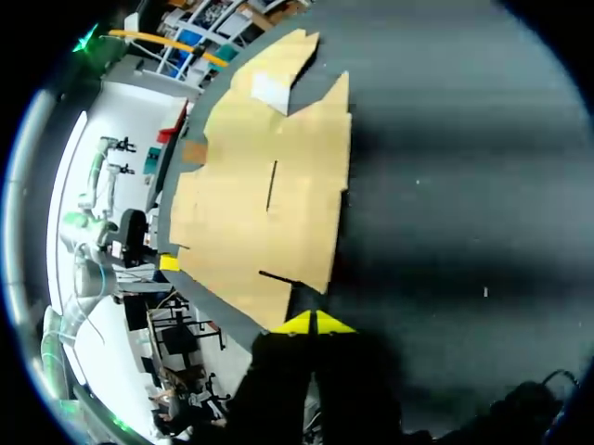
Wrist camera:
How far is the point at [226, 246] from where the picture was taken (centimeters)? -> 18.9cm
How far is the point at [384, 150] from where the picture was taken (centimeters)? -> 10.0cm
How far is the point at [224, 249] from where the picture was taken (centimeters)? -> 19.3cm
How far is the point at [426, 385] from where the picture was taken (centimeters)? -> 6.9cm
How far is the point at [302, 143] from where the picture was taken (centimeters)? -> 13.8cm
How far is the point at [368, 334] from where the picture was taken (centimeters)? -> 9.6cm
